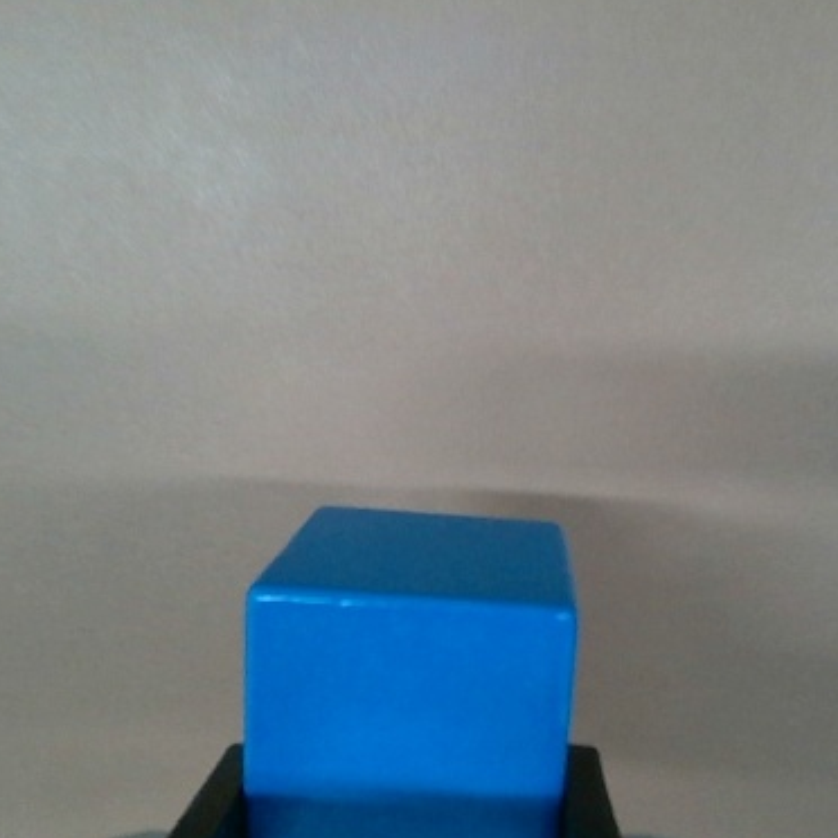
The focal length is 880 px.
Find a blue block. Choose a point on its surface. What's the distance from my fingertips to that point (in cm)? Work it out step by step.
Where the fingertips would meet: at (416, 794), depth ≈ 16.4 cm
Blue block: at (411, 636), depth ≈ 13.3 cm
Ahead = object depth − fingertip depth = 13.3 − 16.4 = -3.1 cm
Right of the fingertips ≈ 0.1 cm
Down from the fingertips ≈ -3.5 cm
Total distance = √(ahead² + right² + down²) = √((-3.1)² + 0.1² + (-3.5)²) = 4.7 cm
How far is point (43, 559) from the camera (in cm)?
24.1
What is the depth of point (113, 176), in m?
0.216
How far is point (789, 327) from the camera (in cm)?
21.2
